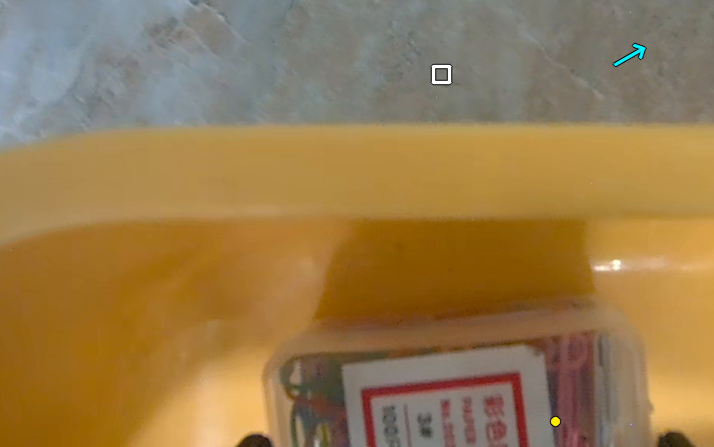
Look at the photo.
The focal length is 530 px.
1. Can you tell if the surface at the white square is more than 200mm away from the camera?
no
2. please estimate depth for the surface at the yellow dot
89mm
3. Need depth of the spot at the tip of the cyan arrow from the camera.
100mm
